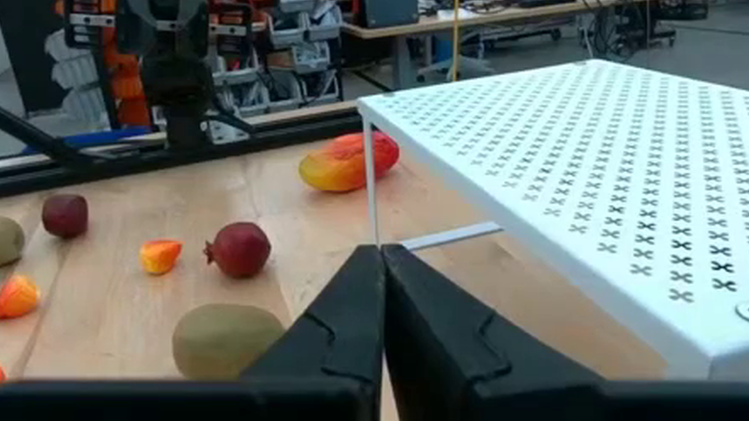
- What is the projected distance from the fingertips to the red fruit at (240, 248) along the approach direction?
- 30.5 cm along the approach axis.
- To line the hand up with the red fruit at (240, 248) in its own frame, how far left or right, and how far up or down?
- It's 8.0 cm to the left and 16.0 cm down in the gripper's frame.
